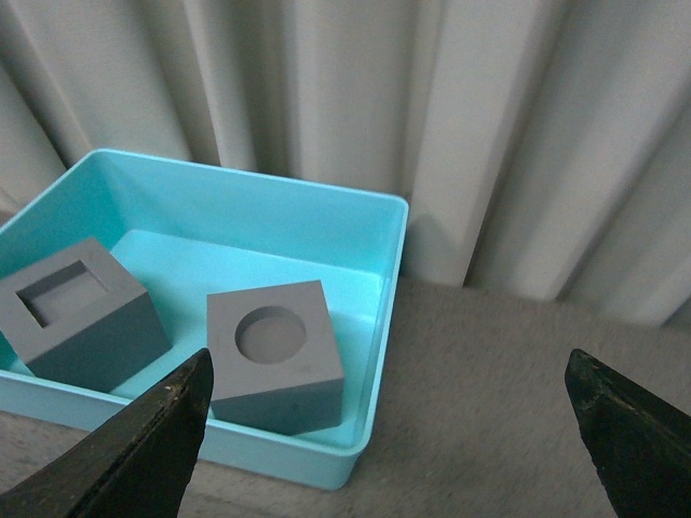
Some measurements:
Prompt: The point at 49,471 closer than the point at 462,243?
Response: Yes

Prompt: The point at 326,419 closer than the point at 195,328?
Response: Yes

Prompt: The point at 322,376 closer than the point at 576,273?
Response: Yes

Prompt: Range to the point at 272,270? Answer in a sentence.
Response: It's roughly 0.462 m from the lens.

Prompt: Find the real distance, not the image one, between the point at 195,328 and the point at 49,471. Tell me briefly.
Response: About 0.358 m apart.

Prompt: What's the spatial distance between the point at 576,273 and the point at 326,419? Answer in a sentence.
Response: My estimate is 0.303 m.

